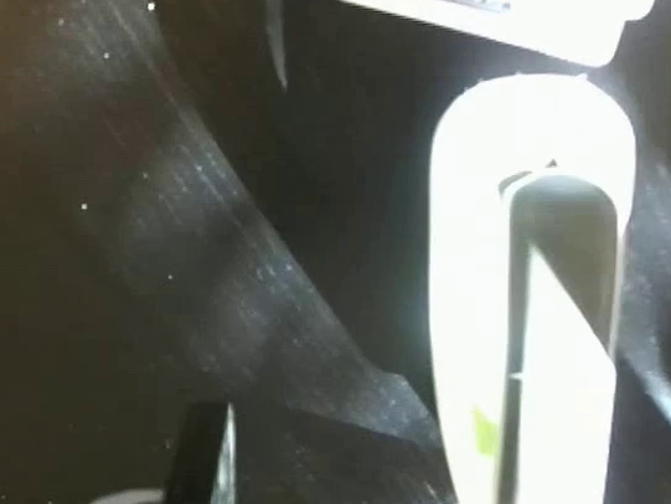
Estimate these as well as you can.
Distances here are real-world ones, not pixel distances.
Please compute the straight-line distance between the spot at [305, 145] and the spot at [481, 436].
7.8 cm.
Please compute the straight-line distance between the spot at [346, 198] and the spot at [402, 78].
3.0 cm.
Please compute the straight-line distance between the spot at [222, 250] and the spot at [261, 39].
5.0 cm.
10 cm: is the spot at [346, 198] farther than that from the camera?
Yes.
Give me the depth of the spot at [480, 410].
18.2 cm.
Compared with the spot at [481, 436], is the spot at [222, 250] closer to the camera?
No.
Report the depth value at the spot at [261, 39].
20.7 cm.
